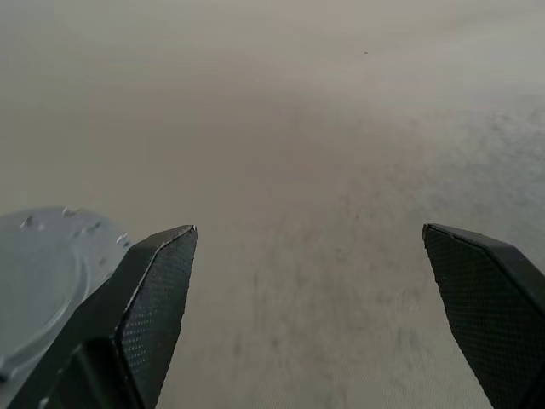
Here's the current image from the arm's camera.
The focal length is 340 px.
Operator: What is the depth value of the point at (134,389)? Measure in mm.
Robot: 61 millimeters.
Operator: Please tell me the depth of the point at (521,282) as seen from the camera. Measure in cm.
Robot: 6.4 centimeters.
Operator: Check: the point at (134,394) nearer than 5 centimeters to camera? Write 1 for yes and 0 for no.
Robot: 0
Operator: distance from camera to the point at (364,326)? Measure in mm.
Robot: 141 millimeters.
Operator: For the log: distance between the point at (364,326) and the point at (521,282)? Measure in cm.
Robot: 8.5 centimeters.
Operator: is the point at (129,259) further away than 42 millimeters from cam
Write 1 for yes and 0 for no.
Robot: 1
